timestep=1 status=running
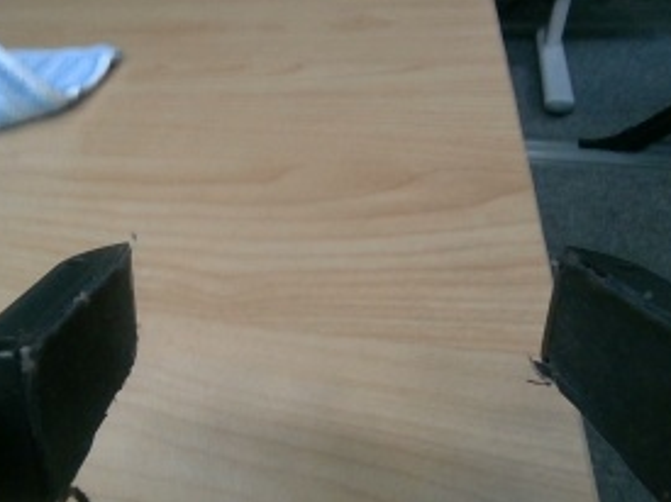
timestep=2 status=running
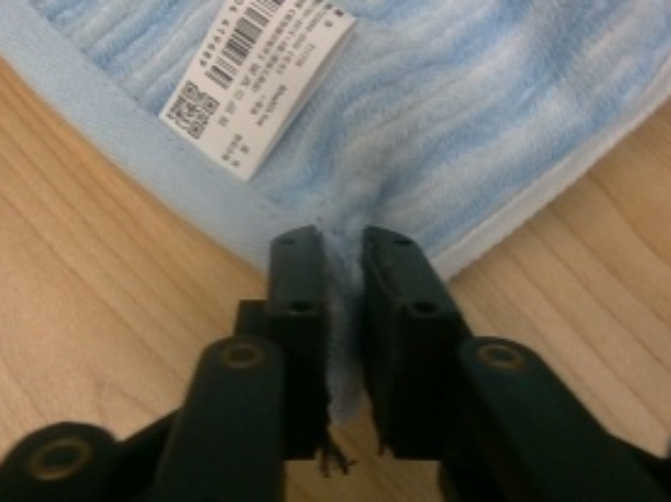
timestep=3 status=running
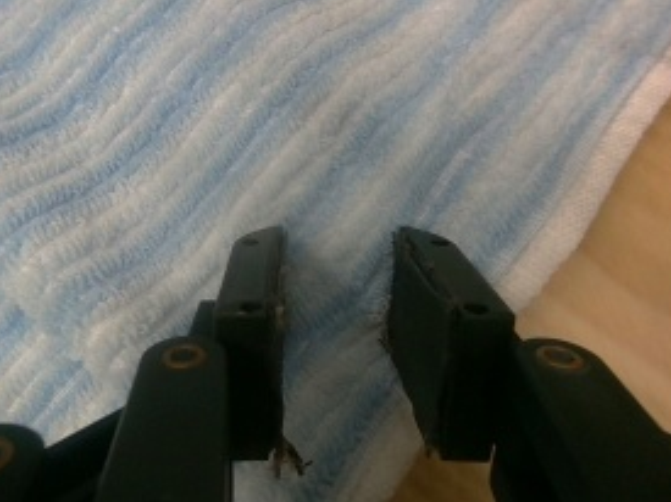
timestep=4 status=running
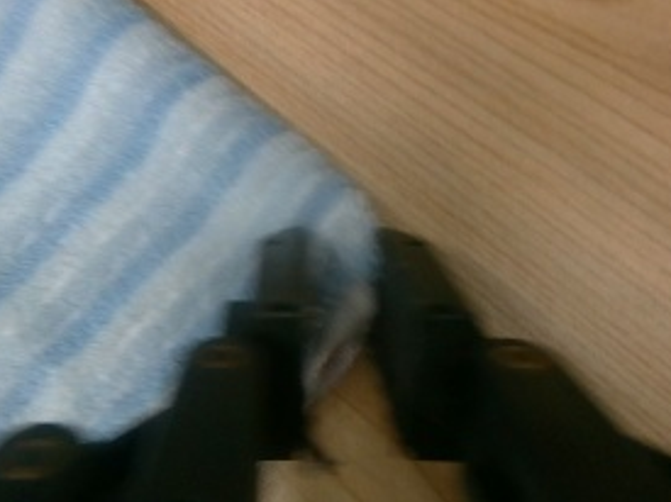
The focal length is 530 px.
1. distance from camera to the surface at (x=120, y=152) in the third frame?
11.5 centimetres or so.
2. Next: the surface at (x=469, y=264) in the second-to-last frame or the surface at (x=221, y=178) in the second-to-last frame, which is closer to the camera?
The surface at (x=469, y=264) in the second-to-last frame is closer to the camera.
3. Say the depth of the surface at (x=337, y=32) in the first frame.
Estimated at 32.6 centimetres.
